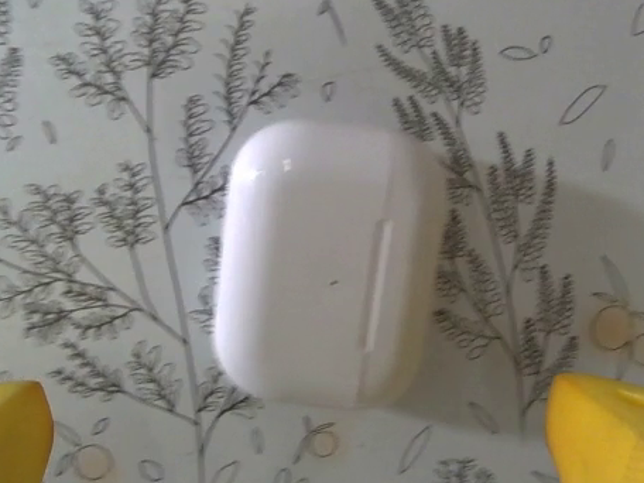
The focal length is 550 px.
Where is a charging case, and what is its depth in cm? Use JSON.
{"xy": [336, 205], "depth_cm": 10.3}
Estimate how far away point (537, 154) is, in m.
0.127
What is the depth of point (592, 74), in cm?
12.5
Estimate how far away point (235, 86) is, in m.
0.119
